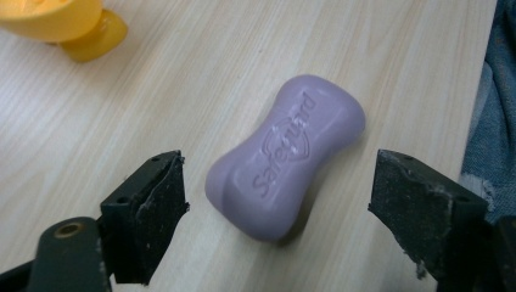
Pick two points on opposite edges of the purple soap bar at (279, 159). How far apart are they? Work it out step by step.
True span ~ 8.4 cm
Endpoints: (232, 222), (335, 85)
Apparent span = sqrt((335 - 232)**2 + (222 - 85)**2) = 171 px
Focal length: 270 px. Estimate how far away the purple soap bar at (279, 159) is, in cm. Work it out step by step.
Depth = focal length * true span / apparent span = 270 * 8.4 / 171 = 13.3 cm
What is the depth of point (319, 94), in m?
0.13
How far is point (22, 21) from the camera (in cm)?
15.4
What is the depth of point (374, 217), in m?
0.14
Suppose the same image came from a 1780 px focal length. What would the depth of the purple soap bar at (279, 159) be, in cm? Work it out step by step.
Depth = focal length * true span / apparent span = 1780 * 8.4 / 171 = 87.4 cm
